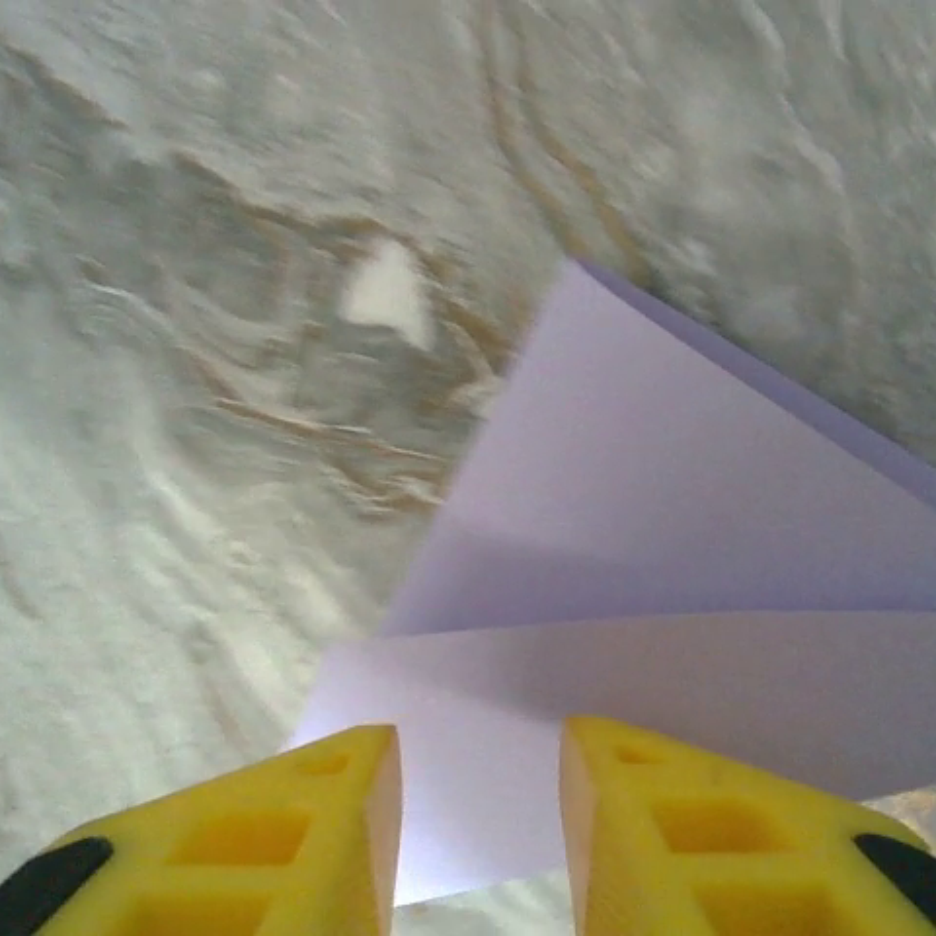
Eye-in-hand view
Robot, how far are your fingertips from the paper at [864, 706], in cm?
4.9
